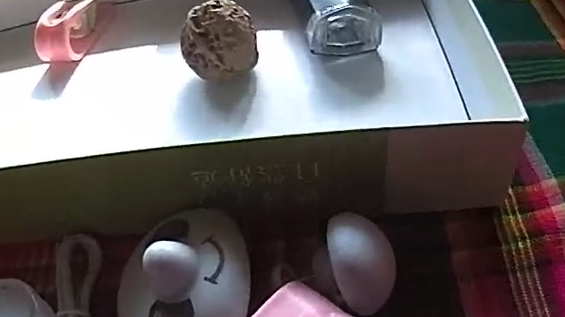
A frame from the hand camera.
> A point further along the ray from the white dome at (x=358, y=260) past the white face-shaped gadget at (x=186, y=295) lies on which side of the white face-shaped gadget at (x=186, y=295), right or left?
left
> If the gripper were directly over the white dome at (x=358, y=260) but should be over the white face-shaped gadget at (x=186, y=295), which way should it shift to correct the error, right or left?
left
